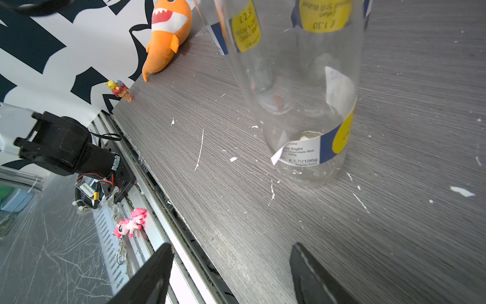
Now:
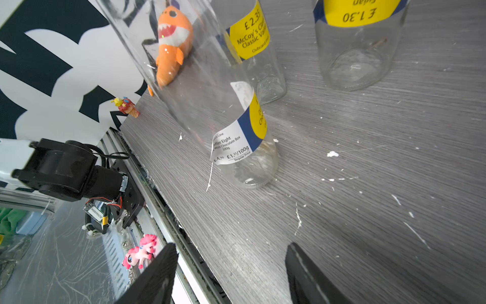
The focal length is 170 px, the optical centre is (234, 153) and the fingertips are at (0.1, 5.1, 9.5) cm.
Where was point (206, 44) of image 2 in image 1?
[203, 32]
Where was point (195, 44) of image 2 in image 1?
[192, 32]
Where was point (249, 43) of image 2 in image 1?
[244, 38]
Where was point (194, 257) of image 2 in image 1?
[180, 227]
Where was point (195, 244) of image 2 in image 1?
[182, 216]
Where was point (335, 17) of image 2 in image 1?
[308, 24]
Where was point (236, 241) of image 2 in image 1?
[219, 212]
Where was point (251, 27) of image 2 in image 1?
[245, 22]
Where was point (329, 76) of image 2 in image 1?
[307, 74]
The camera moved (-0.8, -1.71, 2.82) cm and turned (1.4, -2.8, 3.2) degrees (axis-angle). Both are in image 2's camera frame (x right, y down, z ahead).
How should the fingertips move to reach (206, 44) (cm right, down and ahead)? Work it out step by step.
In image 1: (203, 32)
Lens distortion: small
Without the rotation = (203, 32) rotated by (-1.4, 2.8, -3.2) degrees = (206, 41)
Shift in y = 41 − 44 = -3 px, too small to triangulate
Depth by eye ≈ 10.1 cm
Right of the camera ≈ -1.6 cm
Down from the camera ≈ -6.0 cm
From the fingertips = (right, down, depth) − fingertips = (-1.6, -6.0, 10.1) − (0.1, 5.1, 9.5) = (-1.7, -11.1, 0.6) cm
Is that point where the fingertips would close? no
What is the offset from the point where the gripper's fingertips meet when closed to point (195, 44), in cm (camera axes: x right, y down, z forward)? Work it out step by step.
In image 1: (192, 32)
Lens distortion: small
Without the rotation = (192, 32) rotated by (-1.4, 2.8, -3.2) degrees = (195, 42)
Shift in y = 42 − 44 = -2 px, too small to triangulate
Depth by eye ≈ 9.8 cm
Right of the camera ≈ -2.2 cm
Down from the camera ≈ -5.8 cm
From the fingertips = (right, down, depth) − fingertips = (-2.2, -5.8, 9.8) − (0.1, 5.1, 9.5) = (-2.3, -10.9, 0.3) cm
Is that point where the fingertips would close? no
